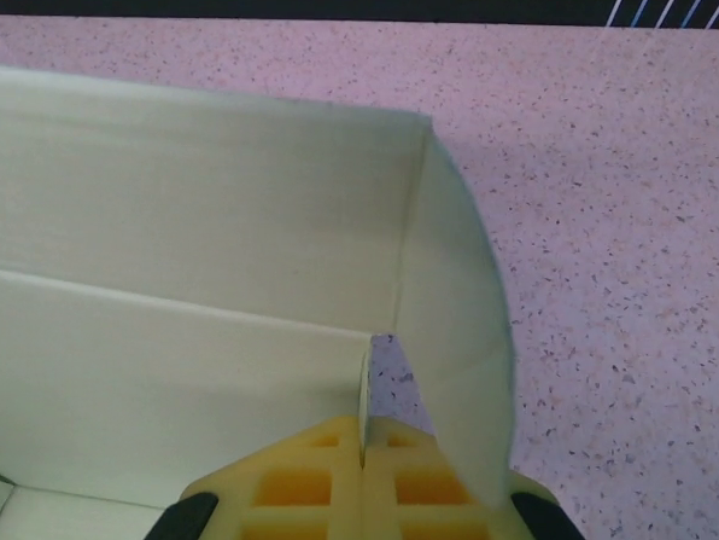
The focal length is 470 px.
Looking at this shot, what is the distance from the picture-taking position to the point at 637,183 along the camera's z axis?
0.908 ft

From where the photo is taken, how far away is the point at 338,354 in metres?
0.090

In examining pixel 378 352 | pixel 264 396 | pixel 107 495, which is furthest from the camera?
pixel 378 352

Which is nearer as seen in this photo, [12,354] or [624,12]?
[12,354]

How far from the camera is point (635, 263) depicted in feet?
0.814

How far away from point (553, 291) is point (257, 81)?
0.239 meters

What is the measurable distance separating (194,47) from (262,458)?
0.357 metres

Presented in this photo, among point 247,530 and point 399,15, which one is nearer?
point 247,530

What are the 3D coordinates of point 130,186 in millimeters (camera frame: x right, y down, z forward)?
(-33, -12, 68)

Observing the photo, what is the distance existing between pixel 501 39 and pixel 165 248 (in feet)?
1.150

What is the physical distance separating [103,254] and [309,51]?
31.1 cm

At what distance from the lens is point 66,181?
69 mm

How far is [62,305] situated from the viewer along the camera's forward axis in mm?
91

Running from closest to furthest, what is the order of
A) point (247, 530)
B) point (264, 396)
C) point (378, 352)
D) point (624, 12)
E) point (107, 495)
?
point (247, 530) < point (264, 396) < point (107, 495) < point (378, 352) < point (624, 12)

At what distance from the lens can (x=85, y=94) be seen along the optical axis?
0.198 ft

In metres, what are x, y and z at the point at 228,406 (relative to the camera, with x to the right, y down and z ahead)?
(-0.031, 0.032, 0.110)

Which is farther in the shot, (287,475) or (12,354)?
(12,354)

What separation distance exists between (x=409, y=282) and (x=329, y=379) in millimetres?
34

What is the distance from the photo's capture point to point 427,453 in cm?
7.5

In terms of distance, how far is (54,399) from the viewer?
0.403 ft

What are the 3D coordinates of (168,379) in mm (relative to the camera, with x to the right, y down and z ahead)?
(-43, 25, 106)

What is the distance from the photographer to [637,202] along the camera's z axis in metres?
0.269

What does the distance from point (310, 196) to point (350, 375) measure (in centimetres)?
4.3
